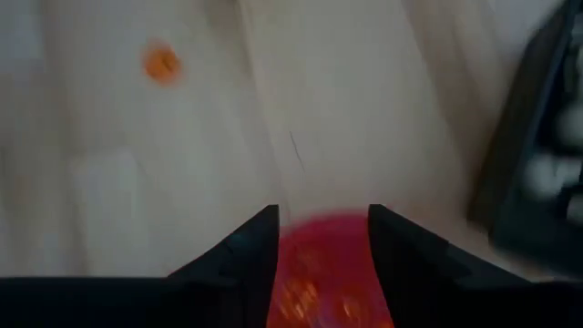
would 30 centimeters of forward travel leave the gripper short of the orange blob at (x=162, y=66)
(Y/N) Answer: N.
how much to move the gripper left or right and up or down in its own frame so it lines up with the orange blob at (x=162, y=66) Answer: Left: 0.099 meters and up: 0.048 meters.
